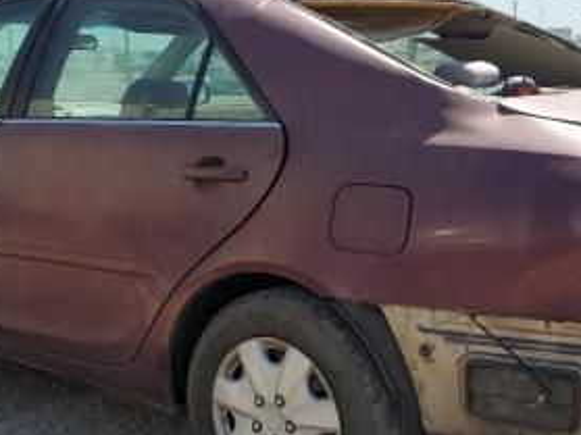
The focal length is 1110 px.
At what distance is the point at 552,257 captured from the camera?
2.64 metres

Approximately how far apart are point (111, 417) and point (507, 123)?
210 centimetres

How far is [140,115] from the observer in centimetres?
349

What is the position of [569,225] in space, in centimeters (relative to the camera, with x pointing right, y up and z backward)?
(65, -2, -263)

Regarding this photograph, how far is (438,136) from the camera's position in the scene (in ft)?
9.32

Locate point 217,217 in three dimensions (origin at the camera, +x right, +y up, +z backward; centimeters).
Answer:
(-21, 0, -319)

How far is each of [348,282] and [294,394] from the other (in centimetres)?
38

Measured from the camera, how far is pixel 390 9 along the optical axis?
12.2 feet

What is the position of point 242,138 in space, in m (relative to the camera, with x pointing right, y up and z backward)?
(-0.14, 0.23, -3.18)

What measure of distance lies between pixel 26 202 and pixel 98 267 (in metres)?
0.40

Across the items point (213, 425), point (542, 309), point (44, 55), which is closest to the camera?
point (542, 309)

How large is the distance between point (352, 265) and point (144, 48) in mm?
1163

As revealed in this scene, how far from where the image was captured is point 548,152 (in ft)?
8.87

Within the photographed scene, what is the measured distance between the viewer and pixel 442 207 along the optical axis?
9.12 ft

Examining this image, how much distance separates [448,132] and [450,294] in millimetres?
410

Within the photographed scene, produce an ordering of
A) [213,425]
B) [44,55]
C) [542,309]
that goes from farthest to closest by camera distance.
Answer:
[44,55] > [213,425] > [542,309]

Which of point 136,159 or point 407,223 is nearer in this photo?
point 407,223

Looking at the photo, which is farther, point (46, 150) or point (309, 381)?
point (46, 150)

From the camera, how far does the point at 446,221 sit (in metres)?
2.78

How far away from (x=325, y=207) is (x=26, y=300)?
51.2 inches

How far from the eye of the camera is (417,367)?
9.45ft

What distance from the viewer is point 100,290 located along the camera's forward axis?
3507 millimetres
